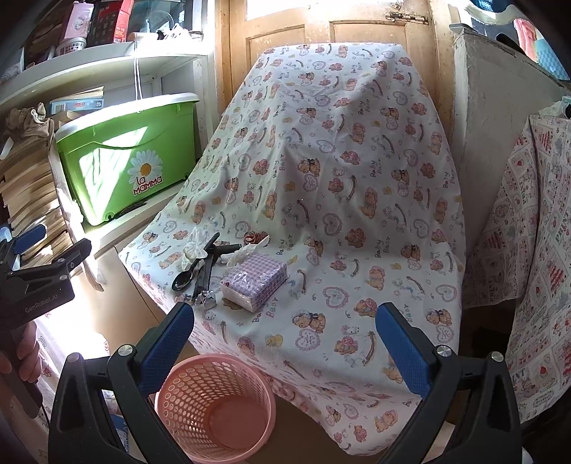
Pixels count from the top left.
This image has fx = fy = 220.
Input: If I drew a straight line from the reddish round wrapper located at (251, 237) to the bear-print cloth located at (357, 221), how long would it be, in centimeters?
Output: 17.1
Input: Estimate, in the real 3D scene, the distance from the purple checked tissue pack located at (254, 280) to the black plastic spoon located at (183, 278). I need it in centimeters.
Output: 11.2
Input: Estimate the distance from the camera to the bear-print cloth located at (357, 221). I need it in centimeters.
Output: 32.5
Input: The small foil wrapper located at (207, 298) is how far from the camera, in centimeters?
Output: 24.7
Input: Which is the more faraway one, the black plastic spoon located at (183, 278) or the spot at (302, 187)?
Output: spot at (302, 187)
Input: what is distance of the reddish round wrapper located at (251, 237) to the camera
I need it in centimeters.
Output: 36.1
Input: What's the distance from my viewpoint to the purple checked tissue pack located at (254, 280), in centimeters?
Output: 25.1
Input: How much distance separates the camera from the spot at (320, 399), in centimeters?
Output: 30.1
